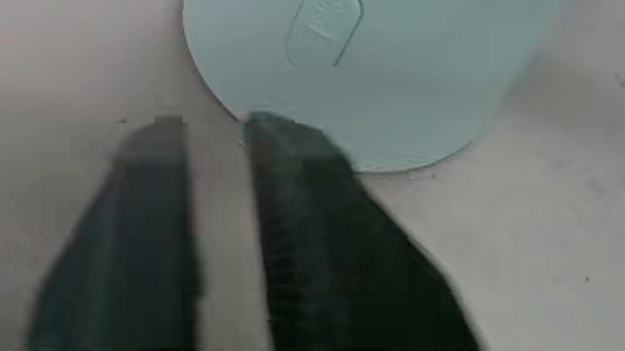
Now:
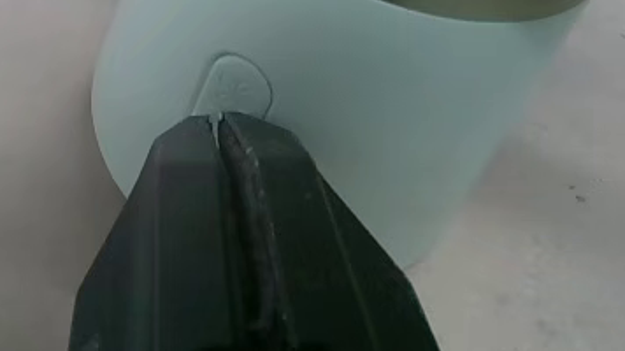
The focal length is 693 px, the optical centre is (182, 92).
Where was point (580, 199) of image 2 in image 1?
[624, 84]
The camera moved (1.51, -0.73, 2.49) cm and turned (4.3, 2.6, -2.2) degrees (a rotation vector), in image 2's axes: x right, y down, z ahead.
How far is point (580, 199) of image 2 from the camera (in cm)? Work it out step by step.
Same point in image 1: (624, 84)
Lens distortion: too large to triangulate
Depth by eye ≈ 13.8 cm
